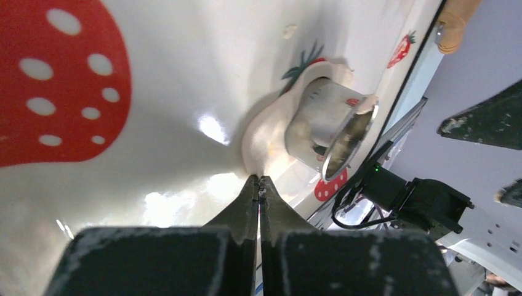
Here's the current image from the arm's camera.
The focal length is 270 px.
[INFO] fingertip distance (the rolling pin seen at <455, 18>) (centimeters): 26.8
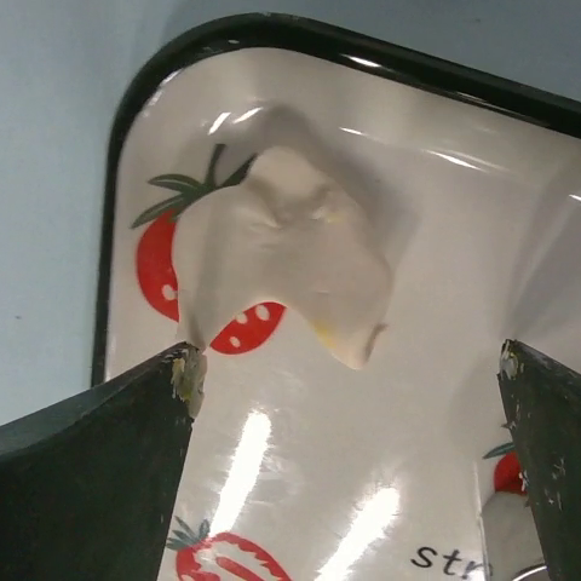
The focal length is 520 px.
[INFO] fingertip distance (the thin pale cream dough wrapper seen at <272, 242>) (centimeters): 3.8
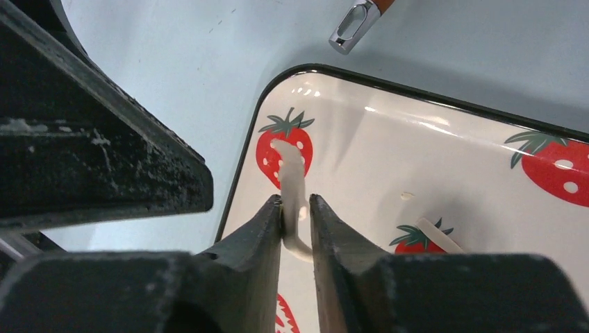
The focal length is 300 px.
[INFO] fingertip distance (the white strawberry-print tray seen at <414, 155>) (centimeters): 11.0
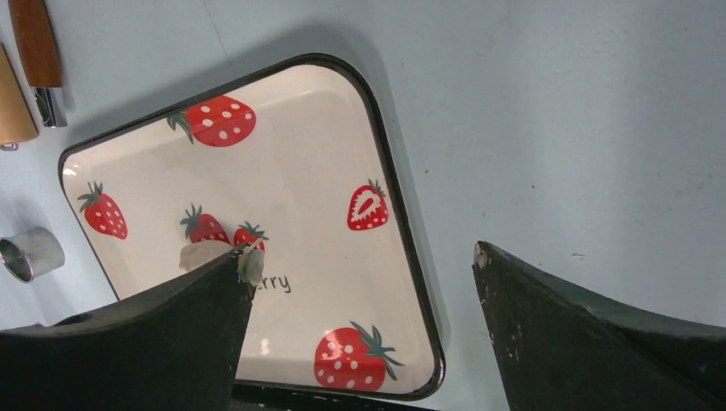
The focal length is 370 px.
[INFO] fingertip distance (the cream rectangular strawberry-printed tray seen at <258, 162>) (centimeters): 16.7
